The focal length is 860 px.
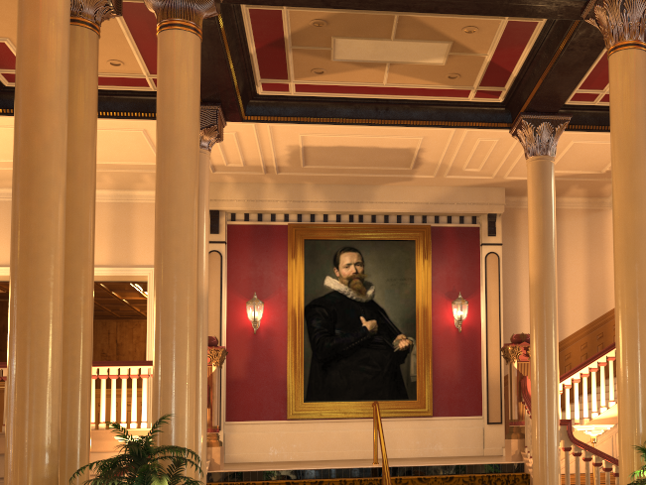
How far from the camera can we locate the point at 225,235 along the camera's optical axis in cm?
1563

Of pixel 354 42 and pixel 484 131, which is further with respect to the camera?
pixel 484 131

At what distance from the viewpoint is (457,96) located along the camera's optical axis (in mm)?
11200

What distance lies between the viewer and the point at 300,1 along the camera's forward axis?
27.5 feet

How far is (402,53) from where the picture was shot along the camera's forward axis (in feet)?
32.9

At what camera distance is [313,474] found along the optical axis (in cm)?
1104

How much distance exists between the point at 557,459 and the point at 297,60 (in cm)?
563

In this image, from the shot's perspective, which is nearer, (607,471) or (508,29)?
(508,29)

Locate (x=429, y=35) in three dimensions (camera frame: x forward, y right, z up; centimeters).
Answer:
(959, 113, 220)

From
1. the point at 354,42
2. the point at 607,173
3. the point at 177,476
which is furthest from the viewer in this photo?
the point at 607,173

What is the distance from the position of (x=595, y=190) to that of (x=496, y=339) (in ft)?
10.8

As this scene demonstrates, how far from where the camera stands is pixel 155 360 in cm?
717

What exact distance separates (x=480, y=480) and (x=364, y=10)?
5833mm

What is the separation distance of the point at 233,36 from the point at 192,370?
13.1 ft

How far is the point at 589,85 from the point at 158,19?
18.0ft

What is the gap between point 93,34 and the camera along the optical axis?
7.80m

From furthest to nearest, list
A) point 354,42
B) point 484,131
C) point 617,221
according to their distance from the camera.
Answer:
point 484,131 → point 354,42 → point 617,221

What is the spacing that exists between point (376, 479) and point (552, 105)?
5.12 meters

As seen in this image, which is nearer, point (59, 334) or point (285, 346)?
point (59, 334)

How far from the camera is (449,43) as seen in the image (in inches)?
383

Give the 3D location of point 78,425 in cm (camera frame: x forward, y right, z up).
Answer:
(704, -190, -146)

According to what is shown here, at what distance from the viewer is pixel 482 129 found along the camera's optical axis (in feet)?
41.4

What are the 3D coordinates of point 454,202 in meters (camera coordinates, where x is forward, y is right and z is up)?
(15.41, 2.33, 0.71)
